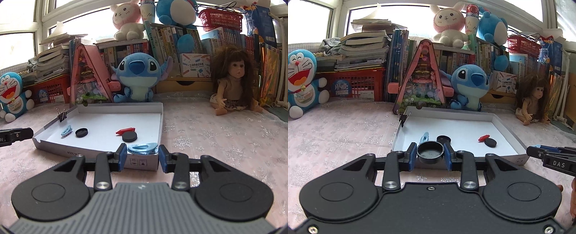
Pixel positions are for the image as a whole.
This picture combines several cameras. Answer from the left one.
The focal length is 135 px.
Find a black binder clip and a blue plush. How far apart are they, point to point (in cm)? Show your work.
Black binder clip: pixel (62, 115), depth ≈ 36.6 cm
Blue plush: pixel (138, 72), depth ≈ 39.6 cm
Offset across the image ≈ 27.0 cm
Depth offset = 39.6 − 36.6 = 3.0 cm
Total distance = √(offset across the image² + depth offset²) = √(27.0² + 3.0²) = 27.2 cm
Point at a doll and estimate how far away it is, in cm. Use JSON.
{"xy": [232, 79], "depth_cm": 37.7}
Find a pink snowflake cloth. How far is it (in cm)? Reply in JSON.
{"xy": [216, 136], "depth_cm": 27.3}
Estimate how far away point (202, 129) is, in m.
0.308
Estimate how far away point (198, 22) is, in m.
0.520
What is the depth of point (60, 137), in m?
0.303
